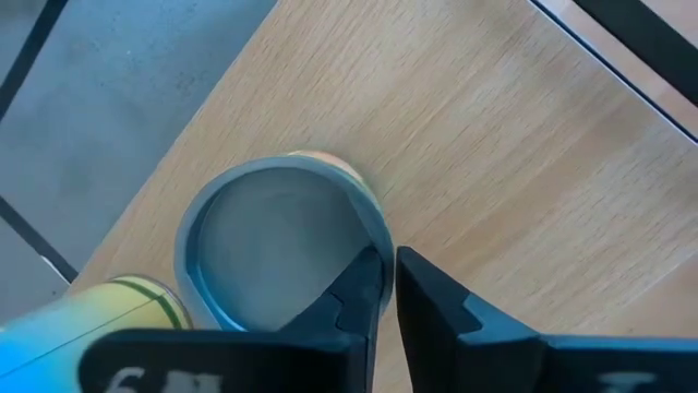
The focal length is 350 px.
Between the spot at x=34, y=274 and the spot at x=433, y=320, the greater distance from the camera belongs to the spot at x=34, y=274.
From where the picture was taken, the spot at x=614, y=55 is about 5.2 in away.
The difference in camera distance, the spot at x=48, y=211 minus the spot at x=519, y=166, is 51.0 in.
